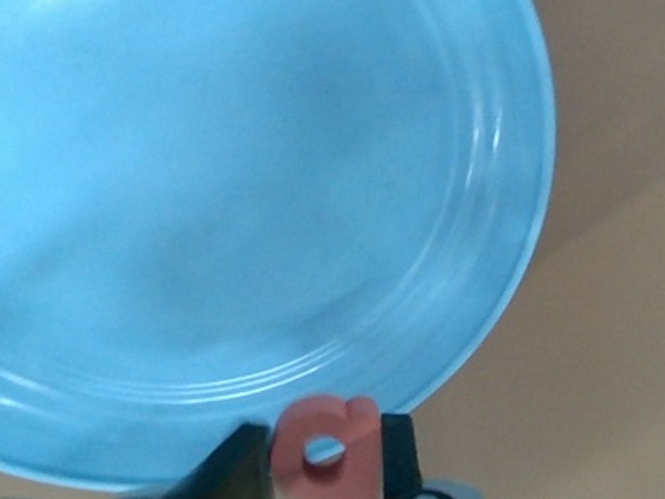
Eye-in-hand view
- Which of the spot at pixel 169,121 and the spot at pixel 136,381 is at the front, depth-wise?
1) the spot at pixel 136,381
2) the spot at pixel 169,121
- 2
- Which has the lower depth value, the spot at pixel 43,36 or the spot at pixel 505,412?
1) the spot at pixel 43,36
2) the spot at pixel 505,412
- 1
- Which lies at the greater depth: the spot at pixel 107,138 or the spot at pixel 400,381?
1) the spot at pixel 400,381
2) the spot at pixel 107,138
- 1
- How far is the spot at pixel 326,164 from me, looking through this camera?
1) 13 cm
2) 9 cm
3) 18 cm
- 3
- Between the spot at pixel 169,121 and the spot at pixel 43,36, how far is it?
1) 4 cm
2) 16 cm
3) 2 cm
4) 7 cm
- 1
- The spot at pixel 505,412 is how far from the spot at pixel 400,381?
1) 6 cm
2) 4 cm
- 1
